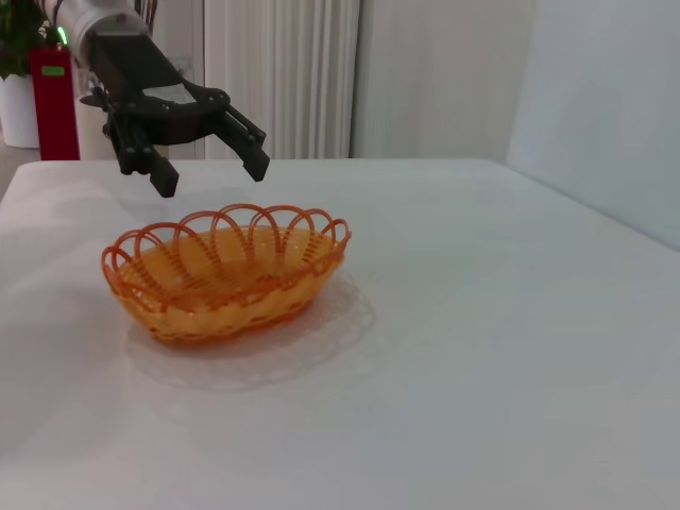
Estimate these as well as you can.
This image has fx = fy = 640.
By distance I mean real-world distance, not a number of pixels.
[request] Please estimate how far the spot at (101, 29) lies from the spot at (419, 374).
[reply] A straight line from the spot at (101, 29) to the spot at (419, 374) would be 13.0 inches long.
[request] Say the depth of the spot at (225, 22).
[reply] The camera is separated from the spot at (225, 22) by 60.3 inches.
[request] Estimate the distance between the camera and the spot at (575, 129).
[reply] Measured from the camera, the spot at (575, 129) is 28.9 inches away.
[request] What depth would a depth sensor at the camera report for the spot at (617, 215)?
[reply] The distance between the camera and the spot at (617, 215) comes out to 26.6 inches.
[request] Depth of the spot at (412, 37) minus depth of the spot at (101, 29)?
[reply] The depth of the spot at (412, 37) minus the depth of the spot at (101, 29) comes out to 35.1 inches.
